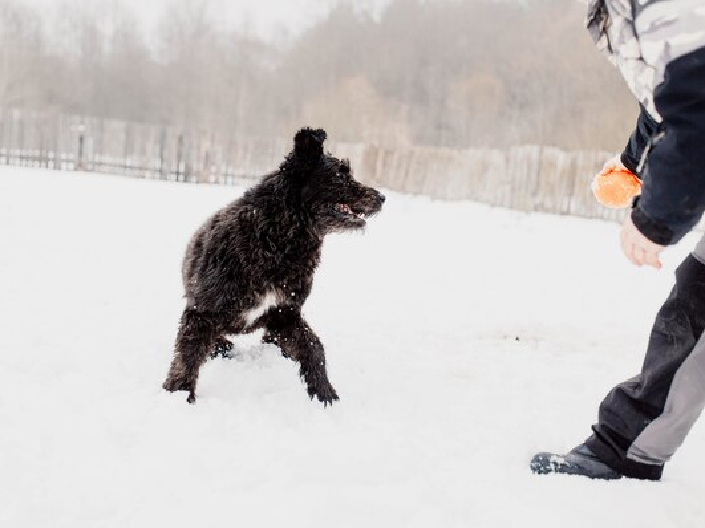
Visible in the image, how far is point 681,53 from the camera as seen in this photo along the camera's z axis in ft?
5.23

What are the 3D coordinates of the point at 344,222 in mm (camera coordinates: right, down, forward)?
(-47, -246, 3440)

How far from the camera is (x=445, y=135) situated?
110 ft

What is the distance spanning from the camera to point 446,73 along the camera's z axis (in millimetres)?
36615

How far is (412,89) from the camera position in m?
36.4

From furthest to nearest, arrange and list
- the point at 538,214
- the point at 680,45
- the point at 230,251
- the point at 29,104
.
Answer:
1. the point at 29,104
2. the point at 538,214
3. the point at 230,251
4. the point at 680,45

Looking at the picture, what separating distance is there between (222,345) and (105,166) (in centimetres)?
1992

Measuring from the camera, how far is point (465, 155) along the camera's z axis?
2050cm

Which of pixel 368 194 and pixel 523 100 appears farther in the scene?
pixel 523 100

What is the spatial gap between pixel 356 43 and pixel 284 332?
3943cm

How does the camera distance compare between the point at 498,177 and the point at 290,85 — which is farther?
the point at 290,85

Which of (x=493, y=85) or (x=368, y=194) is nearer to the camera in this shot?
(x=368, y=194)

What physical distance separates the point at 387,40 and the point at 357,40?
1.98 m

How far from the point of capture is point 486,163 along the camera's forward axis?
20.0m

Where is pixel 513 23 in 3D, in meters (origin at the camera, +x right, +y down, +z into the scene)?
(10.07, -15.11, 36.53)

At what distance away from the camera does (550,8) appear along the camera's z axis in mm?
34760

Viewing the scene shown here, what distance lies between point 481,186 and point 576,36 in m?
14.7

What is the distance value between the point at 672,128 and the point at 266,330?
2.60 meters

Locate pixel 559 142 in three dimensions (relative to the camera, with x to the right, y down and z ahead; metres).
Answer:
(9.44, -5.54, 26.52)

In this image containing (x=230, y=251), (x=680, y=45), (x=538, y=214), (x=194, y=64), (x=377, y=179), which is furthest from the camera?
(x=194, y=64)

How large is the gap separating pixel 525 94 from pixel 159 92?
2235 cm

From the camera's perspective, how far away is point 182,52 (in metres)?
37.6

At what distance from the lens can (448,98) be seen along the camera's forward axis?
114 feet
